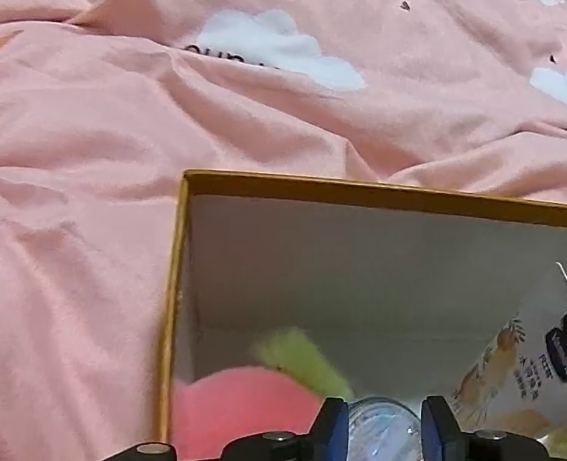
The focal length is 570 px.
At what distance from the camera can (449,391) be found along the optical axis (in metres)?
0.279

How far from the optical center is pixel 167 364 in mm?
163

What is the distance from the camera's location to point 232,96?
38.6 centimetres

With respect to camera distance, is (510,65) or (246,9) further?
(510,65)

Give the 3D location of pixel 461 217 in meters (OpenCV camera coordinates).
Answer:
(0.070, -0.006, 0.220)

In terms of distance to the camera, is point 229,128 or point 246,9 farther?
point 246,9

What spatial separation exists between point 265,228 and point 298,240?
1.5 centimetres

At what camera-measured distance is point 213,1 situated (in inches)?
16.99

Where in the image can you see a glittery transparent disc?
(380, 454)

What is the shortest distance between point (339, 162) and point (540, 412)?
208mm

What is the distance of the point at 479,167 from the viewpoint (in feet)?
1.282

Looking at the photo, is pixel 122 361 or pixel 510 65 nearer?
pixel 122 361

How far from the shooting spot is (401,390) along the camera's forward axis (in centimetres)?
27.7

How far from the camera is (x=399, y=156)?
0.399 meters

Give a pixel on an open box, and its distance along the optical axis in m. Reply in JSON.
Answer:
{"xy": [464, 205], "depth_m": 0.212}

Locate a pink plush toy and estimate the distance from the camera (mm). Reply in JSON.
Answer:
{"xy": [235, 408], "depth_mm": 199}

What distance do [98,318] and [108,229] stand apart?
47 millimetres

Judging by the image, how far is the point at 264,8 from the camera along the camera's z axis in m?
0.441

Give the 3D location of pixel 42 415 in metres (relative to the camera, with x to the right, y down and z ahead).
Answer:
(-0.094, 0.066, 0.195)

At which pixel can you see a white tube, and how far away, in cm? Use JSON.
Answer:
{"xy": [533, 370], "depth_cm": 20.6}

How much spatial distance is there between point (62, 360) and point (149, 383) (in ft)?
0.128
